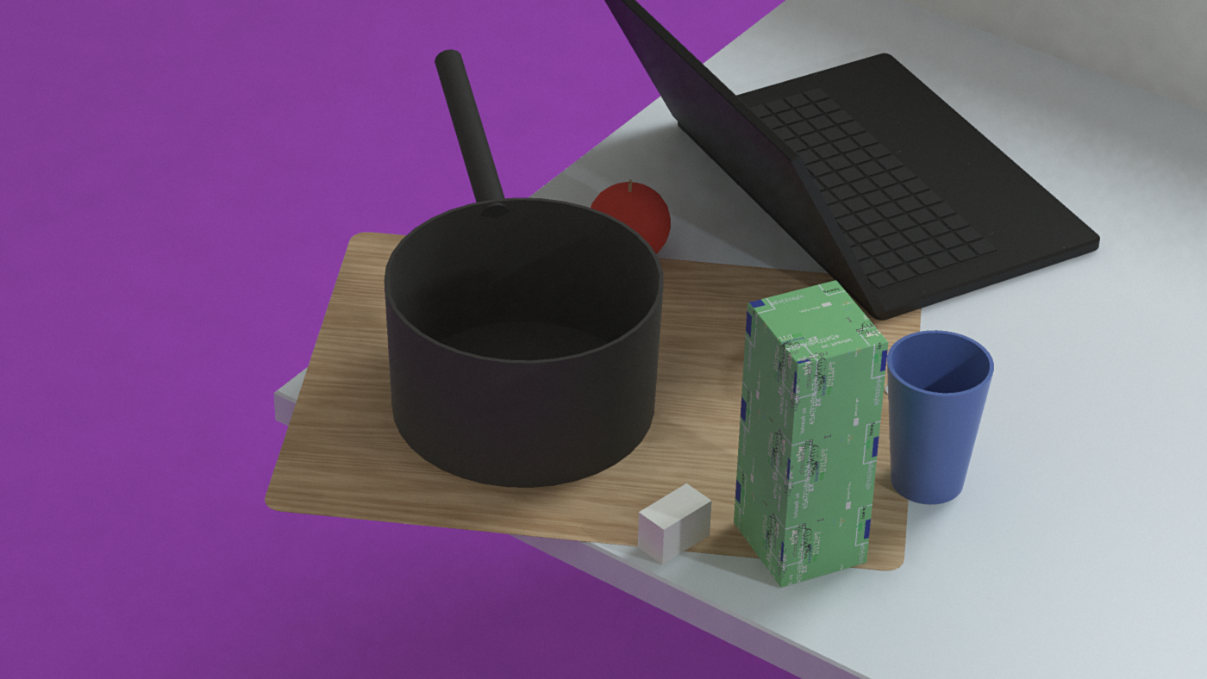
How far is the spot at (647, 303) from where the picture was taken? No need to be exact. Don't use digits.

Seven feet.

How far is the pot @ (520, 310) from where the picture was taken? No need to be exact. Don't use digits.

Eight feet.

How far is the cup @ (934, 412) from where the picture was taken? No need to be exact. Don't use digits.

Seven feet.

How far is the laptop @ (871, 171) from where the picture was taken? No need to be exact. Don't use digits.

Eight feet.

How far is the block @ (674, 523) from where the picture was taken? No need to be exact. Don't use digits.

Seven feet.

